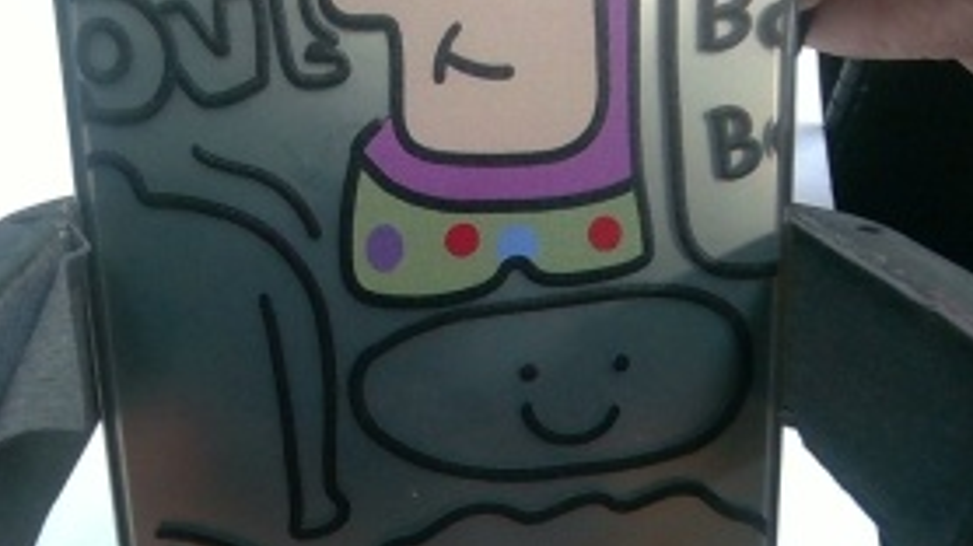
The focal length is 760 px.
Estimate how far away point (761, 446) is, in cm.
8.8
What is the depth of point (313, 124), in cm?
7.5
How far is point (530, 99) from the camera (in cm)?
7.7
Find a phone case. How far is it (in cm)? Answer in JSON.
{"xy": [428, 85], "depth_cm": 7.5}
